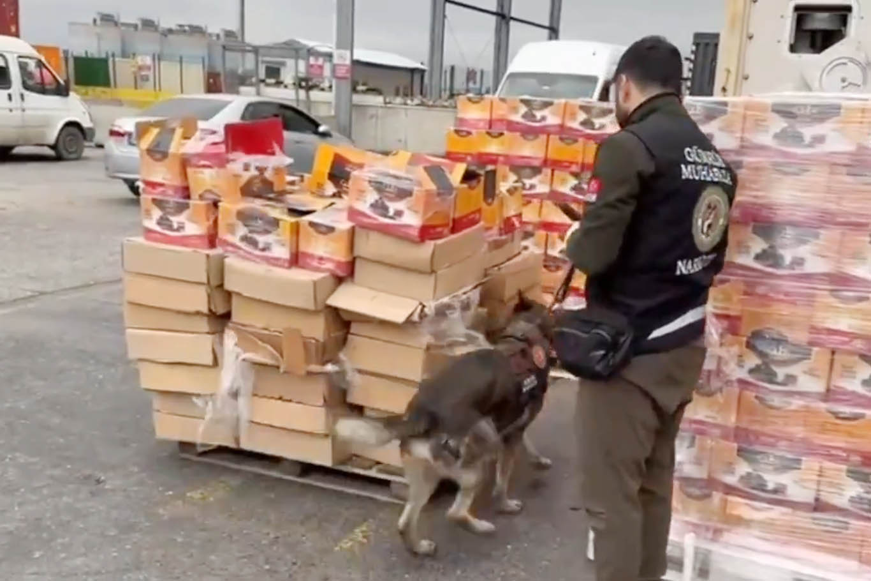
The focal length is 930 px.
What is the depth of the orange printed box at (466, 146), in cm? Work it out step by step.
Edges: (445, 139), (483, 139)
Real size ≈ 28.6 cm
Size in pixels = 483 - 445 = 38 px
Depth = focal length * real size / size in pixels = 930 * 28.6 / 38 = 699.9 cm
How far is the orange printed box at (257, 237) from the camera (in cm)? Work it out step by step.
Edges: (217, 233), (298, 233)
Real size ≈ 35.6 cm
Size in pixels = 298 - 217 = 81 px
Depth = focal length * real size / size in pixels = 930 * 35.6 / 81 = 408.7 cm
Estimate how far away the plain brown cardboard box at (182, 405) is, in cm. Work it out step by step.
Edges: (151, 401), (206, 407)
Real size ≈ 25.5 cm
Size in pixels = sqrt((206 - 151)^2 + (407 - 401)^2) = 55 px
Depth = focal length * real size / size in pixels = 930 * 25.5 / 55 = 431.2 cm
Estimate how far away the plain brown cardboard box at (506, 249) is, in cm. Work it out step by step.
Edges: (520, 231), (486, 268)
Real size ≈ 25.5 cm
Size in pixels = sqrt((520 - 486)^2 + (268 - 231)^2) = 50 px
Depth = focal length * real size / size in pixels = 930 * 25.5 / 50 = 474.3 cm
